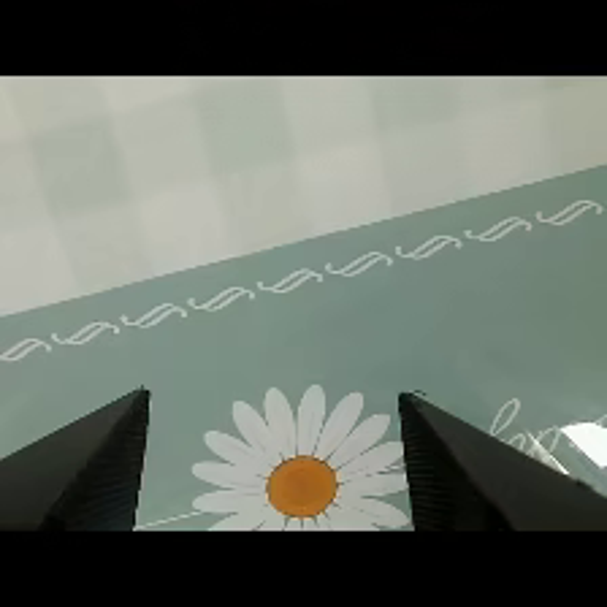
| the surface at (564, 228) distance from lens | 31.9 centimeters |
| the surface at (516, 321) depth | 33.0 centimeters |
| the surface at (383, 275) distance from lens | 31.9 centimeters |
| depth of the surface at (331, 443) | 34.2 centimeters |
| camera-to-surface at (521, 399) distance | 34.2 centimeters |
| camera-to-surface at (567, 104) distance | 30.2 centimeters |
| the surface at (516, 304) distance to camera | 32.8 centimeters |
